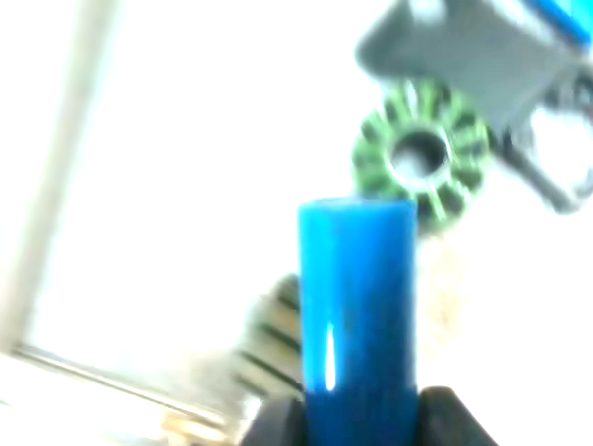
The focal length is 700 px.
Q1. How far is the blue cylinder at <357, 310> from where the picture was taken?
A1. 7.8 centimeters

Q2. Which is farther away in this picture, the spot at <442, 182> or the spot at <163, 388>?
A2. the spot at <163, 388>

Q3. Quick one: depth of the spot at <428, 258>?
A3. 22.3 centimeters

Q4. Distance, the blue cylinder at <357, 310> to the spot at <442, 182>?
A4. 11.5 centimeters

